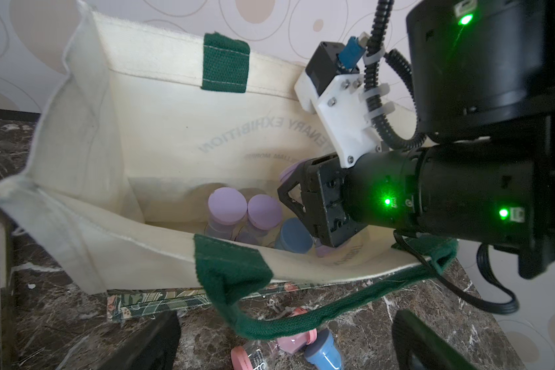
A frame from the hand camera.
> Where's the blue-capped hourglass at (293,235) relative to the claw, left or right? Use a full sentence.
The lateral correction needed for the blue-capped hourglass at (293,235) is to the right.
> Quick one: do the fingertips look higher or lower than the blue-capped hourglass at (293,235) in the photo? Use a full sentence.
The fingertips are lower in the photo.
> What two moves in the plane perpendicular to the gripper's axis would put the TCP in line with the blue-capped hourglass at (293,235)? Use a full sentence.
The sideways and vertical offset from the gripper's axis to the blue-capped hourglass at (293,235) is 1.0cm right and 6.8cm down.
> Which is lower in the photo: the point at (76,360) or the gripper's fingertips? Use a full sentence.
The point at (76,360) is lower in the photo.
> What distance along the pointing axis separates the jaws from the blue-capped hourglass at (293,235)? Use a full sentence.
Along where the gripper points, the separation between its tips and the blue-capped hourglass at (293,235) is 15.3cm.
